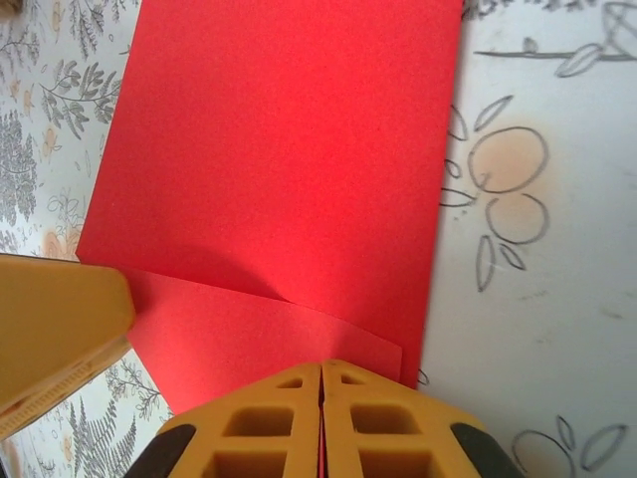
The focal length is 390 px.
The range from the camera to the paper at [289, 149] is 97 mm.
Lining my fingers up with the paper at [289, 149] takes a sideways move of 8 mm to the left.
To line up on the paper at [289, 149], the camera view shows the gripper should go up.
